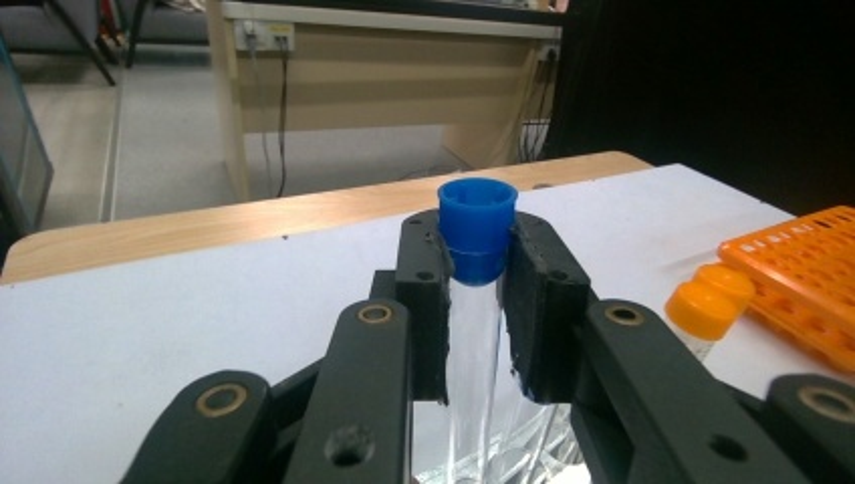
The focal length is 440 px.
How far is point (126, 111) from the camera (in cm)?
243.2
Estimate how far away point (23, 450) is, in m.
0.204
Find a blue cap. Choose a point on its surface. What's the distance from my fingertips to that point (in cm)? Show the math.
Where the fingertips would meet: at (466, 249), depth ≈ 11.2 cm
Blue cap: at (476, 230), depth ≈ 9.5 cm
Ahead = object depth − fingertip depth = 9.5 − 11.2 = -1.7 cm
Right of the fingertips ≈ 0.1 cm
Down from the fingertips ≈ -0.4 cm
Straight-line distance = √(ahead² + right² + down²) = √((-1.7)² + 0.1² + (-0.4)²) = 1.7 cm
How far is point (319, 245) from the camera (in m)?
0.376
